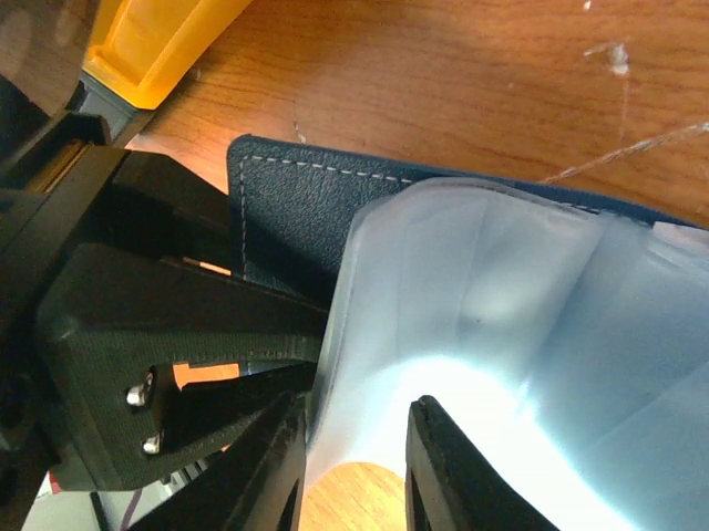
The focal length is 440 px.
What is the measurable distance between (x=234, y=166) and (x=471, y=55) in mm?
65

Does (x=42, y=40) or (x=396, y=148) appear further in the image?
(x=396, y=148)

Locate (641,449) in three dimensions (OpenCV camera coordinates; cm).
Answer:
(5.8, 3.8, 8.7)

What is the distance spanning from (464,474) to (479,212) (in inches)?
1.87

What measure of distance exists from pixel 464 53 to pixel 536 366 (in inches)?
3.10

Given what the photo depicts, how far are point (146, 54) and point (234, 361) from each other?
0.442ft

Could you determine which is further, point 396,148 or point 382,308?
point 396,148

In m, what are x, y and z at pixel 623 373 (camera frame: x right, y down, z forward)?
(0.054, 0.022, 0.086)

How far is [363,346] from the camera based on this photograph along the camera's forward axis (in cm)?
10.0

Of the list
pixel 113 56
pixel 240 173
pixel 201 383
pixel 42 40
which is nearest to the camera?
pixel 42 40

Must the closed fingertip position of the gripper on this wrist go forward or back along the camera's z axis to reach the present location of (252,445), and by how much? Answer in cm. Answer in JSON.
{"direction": "back", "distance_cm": 2.5}

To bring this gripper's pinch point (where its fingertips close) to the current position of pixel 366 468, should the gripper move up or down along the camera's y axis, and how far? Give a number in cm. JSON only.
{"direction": "down", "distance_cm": 4.7}

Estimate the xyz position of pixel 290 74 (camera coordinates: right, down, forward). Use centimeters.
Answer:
(-2.4, -7.0, 16.1)

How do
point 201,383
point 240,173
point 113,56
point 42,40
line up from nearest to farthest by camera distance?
point 42,40 → point 240,173 → point 201,383 → point 113,56

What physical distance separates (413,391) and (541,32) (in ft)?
0.300

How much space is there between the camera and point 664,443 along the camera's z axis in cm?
8.3

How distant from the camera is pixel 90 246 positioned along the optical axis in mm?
82

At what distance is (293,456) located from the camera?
88 mm

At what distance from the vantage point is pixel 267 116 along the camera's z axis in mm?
177

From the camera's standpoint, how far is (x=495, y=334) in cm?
10.1

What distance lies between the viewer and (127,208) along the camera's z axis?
0.335 feet

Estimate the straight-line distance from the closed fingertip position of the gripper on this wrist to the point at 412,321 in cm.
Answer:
2.3

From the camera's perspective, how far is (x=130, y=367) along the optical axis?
8.1 centimetres

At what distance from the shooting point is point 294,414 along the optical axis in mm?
89

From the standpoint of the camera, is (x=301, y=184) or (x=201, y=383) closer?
(x=301, y=184)

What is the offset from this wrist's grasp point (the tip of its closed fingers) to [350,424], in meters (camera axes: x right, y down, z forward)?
(-0.002, 0.012, 0.024)

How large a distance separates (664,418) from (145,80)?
199 millimetres
